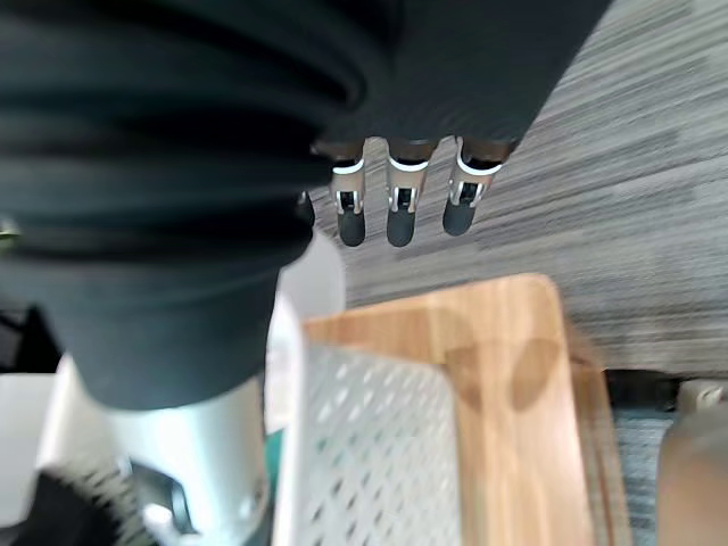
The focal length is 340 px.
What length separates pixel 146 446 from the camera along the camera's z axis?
7.9 centimetres

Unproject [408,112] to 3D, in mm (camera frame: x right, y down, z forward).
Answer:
(11, -36, 72)

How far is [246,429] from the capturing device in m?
0.09

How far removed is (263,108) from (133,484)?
9.6 cm

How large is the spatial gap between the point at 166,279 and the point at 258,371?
0.04 m

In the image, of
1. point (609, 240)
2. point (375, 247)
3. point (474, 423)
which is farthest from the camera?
point (375, 247)

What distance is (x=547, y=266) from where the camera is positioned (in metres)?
0.70

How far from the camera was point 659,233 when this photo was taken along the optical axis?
61.1 centimetres

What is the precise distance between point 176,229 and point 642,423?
788 millimetres

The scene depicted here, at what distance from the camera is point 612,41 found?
0.72 metres

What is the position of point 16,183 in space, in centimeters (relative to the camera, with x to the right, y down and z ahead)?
(-4.3, -1.3, 4.3)

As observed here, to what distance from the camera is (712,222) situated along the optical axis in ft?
1.88

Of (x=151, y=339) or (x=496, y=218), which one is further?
(x=496, y=218)

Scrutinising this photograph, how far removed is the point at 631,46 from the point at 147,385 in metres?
1.01

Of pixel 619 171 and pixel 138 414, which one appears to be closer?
pixel 138 414

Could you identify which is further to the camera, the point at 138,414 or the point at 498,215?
the point at 498,215

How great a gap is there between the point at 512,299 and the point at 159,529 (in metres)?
0.21

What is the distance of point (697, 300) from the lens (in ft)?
1.86

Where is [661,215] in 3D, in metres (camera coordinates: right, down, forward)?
(0.552, -0.128, 0.613)

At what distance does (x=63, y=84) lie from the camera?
1.54 inches

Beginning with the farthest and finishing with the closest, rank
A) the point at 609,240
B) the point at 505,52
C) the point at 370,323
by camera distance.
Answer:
the point at 609,240 → the point at 370,323 → the point at 505,52

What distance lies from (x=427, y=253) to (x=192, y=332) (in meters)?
0.84

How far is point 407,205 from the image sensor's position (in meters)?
0.17
